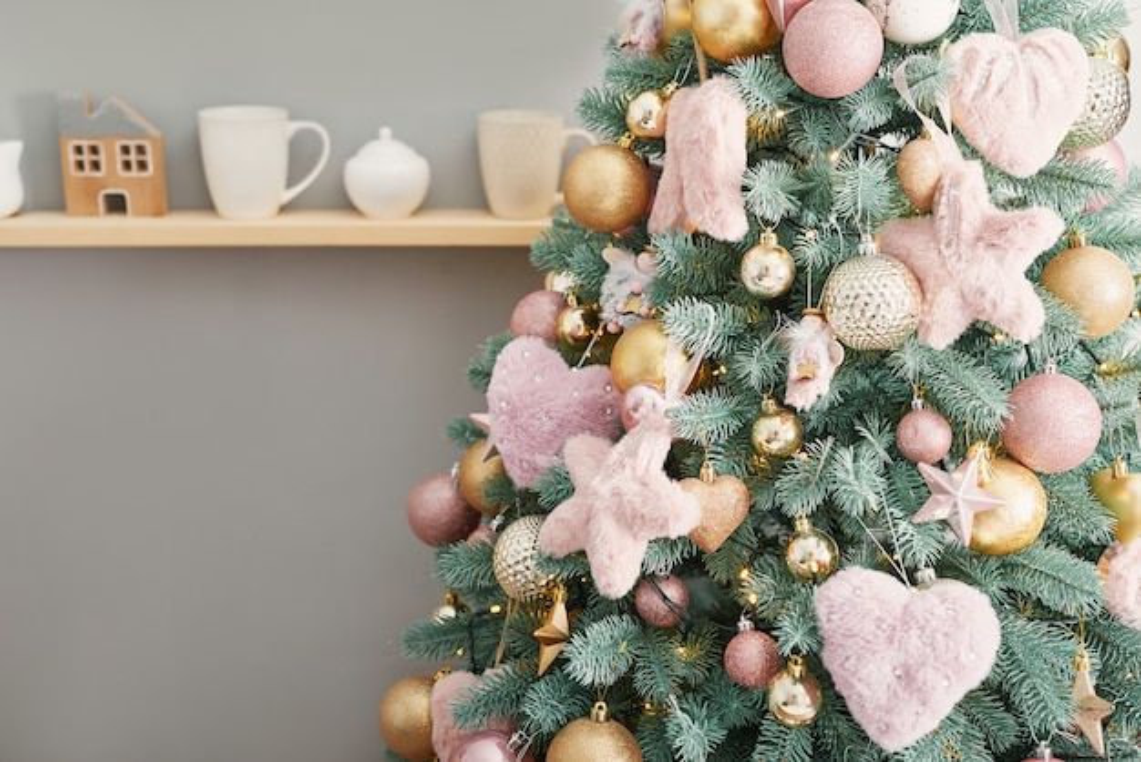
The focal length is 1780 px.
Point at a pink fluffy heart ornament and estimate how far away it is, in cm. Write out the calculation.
Position in the image: (903, 649)
Endpoints: (817, 620), (985, 677)
Size in the image = √((985 − 817)² + (677 − 620)²) = 177 px
Actual size ≈ 12.1 cm
Distance from the camera = focal length × actual size / size in the image = 1780 × 12.1 / 177 = 121.7 cm
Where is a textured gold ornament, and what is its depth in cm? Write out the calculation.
Position in the image: (872, 299)
Endpoints: (863, 237), (884, 349)
Size in the image = √((884 − 863)² + (349 − 237)²) = 114 px
Actual size ≈ 7.9 cm
Distance from the camera = focal length × actual size / size in the image = 1780 × 7.9 / 114 = 123.4 cm
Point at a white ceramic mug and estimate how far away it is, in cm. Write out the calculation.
Position in the image: (252, 159)
Endpoints: (228, 106), (276, 214)
Size in the image = √((276 − 228)² + (214 − 106)²) = 118 px
Actual size ≈ 11.0 cm
Distance from the camera = focal length × actual size / size in the image = 1780 × 11.0 / 118 = 165.9 cm
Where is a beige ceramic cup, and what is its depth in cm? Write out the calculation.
Position in the image: (524, 161)
Endpoints: (514, 217), (531, 110)
Size in the image = √((531 − 514)² + (217 − 110)²) = 108 px
Actual size ≈ 10.3 cm
Distance from the camera = focal length × actual size / size in the image = 1780 × 10.3 / 108 = 169.8 cm
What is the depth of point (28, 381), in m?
1.787
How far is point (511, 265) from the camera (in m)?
1.788
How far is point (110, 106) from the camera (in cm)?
166.7
